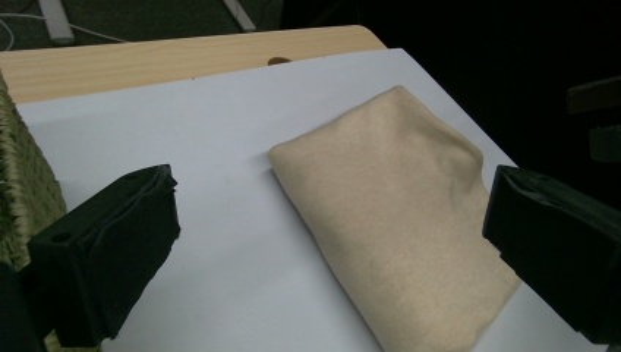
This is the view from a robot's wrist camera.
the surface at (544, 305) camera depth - 36.1cm
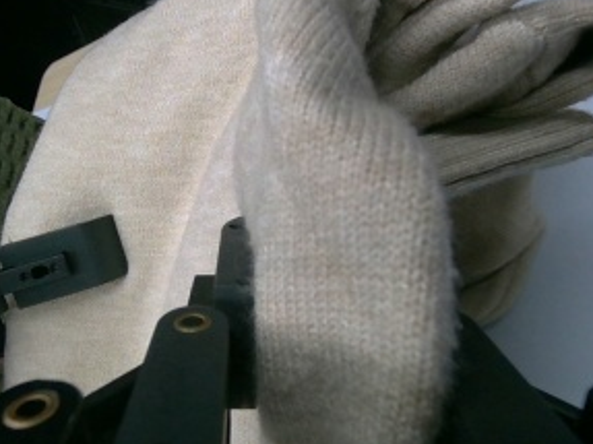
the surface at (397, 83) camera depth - 9.0cm
